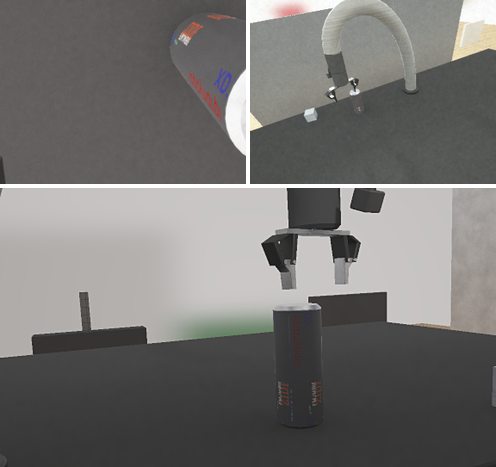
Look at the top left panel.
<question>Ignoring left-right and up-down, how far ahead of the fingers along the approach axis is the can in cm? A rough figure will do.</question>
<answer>3 centimeters</answer>
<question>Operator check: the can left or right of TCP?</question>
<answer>right</answer>
